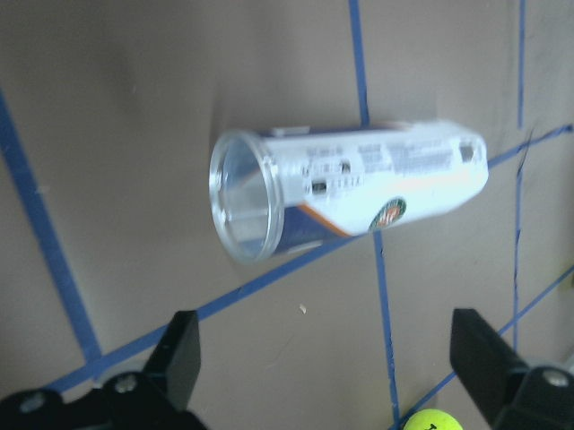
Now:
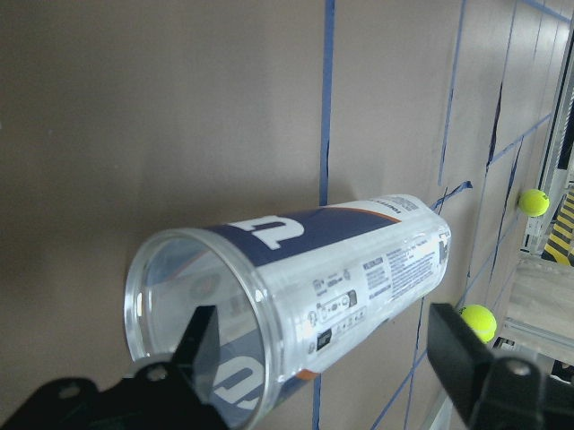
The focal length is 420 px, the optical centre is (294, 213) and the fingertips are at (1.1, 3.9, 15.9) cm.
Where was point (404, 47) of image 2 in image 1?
out of view
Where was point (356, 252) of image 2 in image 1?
[353, 138]
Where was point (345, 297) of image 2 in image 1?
[338, 164]
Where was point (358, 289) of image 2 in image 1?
[351, 160]
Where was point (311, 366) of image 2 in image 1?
[313, 206]
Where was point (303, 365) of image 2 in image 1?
[302, 200]
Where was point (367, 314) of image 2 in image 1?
[364, 183]
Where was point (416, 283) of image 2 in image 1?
[429, 171]
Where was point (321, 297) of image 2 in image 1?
[313, 158]
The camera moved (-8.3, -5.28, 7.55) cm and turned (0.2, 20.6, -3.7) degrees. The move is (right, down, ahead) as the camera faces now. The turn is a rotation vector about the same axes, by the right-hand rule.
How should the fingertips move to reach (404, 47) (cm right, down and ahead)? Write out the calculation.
Same point in image 1: out of view, so can't triangulate
Estimated depth ≈ 32.7 cm
Right of the camera = (x − centre x) × depth / focal length = (404 − 294) × 32.7 / 420 = 8.6 cm
Down from the camera = (y − centre y) × depth / focal length = (47 − 213) × 32.7 / 420 = -12.9 cm
From the fingertips = (right, down, depth) − fingertips = (8.6, -12.9, 32.7) − (1.1, 3.9, 15.9) = (7.5, -16.8, 16.8) cm
Between the fingers? no
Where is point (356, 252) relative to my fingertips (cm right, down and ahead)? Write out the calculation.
Same point in image 1: (353, 138)
Lens distortion: small
Without the rotation = (353, 138) rotated by (-0.2, -20.6, 3.7) degrees = (205, 138)
Shift in x = 205 − 356 = -151 px
Pixels from centre = 205 − 294 = -89 px
Depth = (focal length × move right − pixels from centre × move ahead) / shift = (420 × (-8.3) − (-89) × 7.55) / (-151) = (-3486 − (-671.95)) / (-151) = -2814.05 / (-151) = 18.6 cm
Right of the camera = (x − centre x) × depth / focal length = (356 − 294) × 18.6 / 420 = 2.7 cm
Down from the camera = (y − centre y) × depth / focal length = (252 − 213) × 18.6 / 420 = 1.7 cm
From the fingertips = (right, down, depth) − fingertips = (2.7, 1.7, 18.6) − (1.1, 3.9, 15.9) = (1.6, -2.2, 2.7) cm
Between the fingers? no
